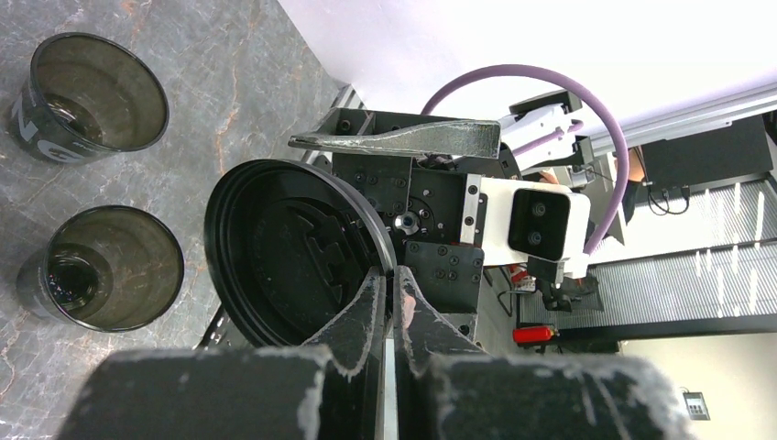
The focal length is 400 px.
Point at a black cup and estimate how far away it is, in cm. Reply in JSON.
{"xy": [90, 114], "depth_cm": 35.4}
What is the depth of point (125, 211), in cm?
28.2
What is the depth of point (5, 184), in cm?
30.2
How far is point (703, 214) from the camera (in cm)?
358.1
